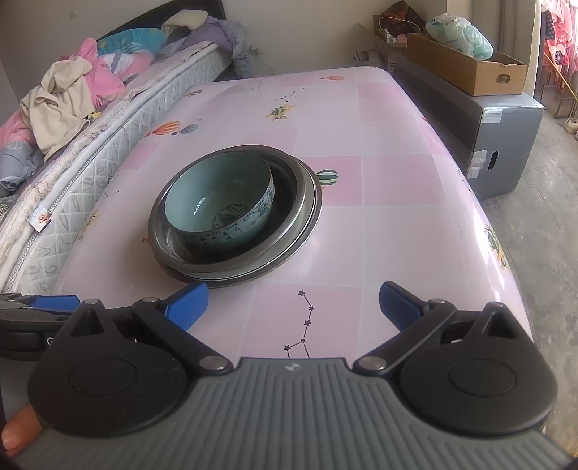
<question>Which object, the spot at x=361, y=313 or the spot at x=311, y=177, has more distance to the camera?</question>
<answer>Depth comparison of the spot at x=361, y=313 and the spot at x=311, y=177: the farther is the spot at x=311, y=177.</answer>
<question>Report the depth value at the spot at x=283, y=114. (in centimeters)</question>
<answer>Seen from the camera, the spot at x=283, y=114 lies at a depth of 49.4 centimeters.</answer>
<question>Quick one: depth of the spot at x=441, y=228? (in centimeters)</question>
<answer>From the viewpoint of this photo, the spot at x=441, y=228 is 26.0 centimeters away.</answer>
